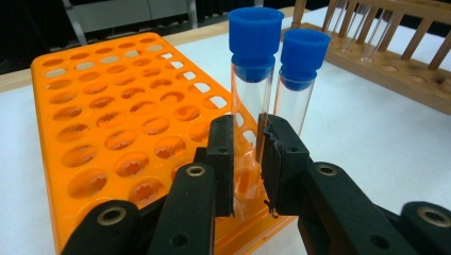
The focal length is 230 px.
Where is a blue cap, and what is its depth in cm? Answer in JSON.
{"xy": [254, 21], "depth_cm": 5.4}
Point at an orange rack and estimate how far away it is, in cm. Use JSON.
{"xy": [130, 103], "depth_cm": 16.6}
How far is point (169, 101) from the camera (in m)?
0.171
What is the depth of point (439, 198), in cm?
16.5
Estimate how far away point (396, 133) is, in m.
0.214
